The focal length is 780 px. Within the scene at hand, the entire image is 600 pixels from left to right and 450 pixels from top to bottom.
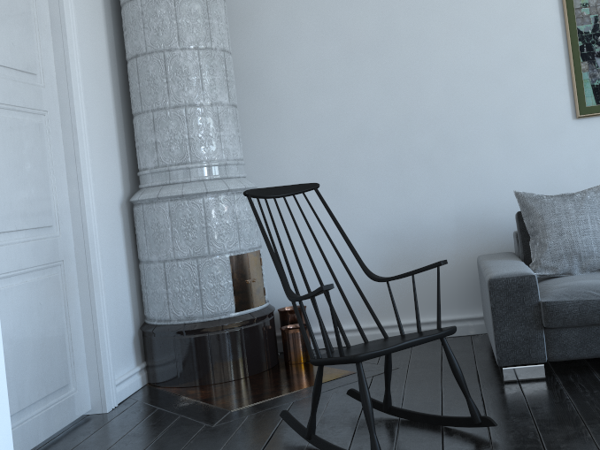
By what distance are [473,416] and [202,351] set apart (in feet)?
5.82

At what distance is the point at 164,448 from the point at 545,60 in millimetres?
3012

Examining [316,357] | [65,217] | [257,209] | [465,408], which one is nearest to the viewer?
[316,357]

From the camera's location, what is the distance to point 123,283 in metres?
4.35

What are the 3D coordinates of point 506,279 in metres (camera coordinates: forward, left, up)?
(3.50, -0.93, -0.25)

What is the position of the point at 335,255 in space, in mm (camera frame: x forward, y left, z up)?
(4796, -222, -187)

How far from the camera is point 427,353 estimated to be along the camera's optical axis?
4.34 m

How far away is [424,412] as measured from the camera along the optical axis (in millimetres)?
3268

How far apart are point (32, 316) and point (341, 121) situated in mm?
2137

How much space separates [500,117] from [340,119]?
3.18ft

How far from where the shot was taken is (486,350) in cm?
422

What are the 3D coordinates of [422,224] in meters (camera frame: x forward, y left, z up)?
(4.69, -0.74, 0.01)

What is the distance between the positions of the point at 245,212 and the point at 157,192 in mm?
496

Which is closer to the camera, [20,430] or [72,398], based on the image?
[20,430]

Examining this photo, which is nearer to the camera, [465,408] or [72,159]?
[465,408]

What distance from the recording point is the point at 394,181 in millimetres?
4704

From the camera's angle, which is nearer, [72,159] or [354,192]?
[72,159]

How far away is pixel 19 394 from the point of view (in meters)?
3.37

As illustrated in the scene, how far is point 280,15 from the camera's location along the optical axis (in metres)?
4.77

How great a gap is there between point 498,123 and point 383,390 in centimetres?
182

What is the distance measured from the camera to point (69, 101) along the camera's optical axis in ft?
12.8

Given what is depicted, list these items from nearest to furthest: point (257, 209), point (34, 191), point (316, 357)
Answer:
point (316, 357)
point (34, 191)
point (257, 209)

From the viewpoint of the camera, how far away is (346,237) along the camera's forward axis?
335cm
